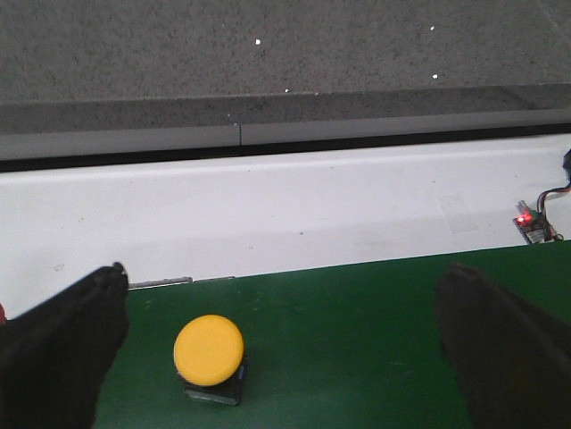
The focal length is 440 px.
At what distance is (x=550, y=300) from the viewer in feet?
1.13

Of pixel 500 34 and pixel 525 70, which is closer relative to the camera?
pixel 525 70

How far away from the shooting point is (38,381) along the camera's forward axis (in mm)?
68

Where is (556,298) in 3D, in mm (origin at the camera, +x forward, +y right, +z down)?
(346, 212, 81)

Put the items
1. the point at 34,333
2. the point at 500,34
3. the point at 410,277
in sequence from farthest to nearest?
the point at 500,34, the point at 410,277, the point at 34,333

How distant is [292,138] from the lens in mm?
500

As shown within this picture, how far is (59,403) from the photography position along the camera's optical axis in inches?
2.89

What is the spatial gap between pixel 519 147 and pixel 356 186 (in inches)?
8.53

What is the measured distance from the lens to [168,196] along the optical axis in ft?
1.51

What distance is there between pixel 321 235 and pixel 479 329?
358 millimetres

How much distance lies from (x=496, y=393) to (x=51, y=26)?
514 mm

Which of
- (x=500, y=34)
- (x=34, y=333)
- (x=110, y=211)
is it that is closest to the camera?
(x=34, y=333)

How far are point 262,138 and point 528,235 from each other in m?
0.30

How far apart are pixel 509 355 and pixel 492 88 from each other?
1.436 feet

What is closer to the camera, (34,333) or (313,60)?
(34,333)

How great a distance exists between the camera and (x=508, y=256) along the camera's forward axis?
36.4cm

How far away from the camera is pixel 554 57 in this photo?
1.589 feet

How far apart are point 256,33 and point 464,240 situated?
309 mm

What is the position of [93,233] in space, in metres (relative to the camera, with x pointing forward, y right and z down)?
(0.430, -0.188, 0.038)

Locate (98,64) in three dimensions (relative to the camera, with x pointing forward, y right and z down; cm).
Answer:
(42.9, -18.3, -12.6)

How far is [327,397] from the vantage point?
0.30 metres

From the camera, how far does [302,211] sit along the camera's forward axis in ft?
1.51

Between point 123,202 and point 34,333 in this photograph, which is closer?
point 34,333
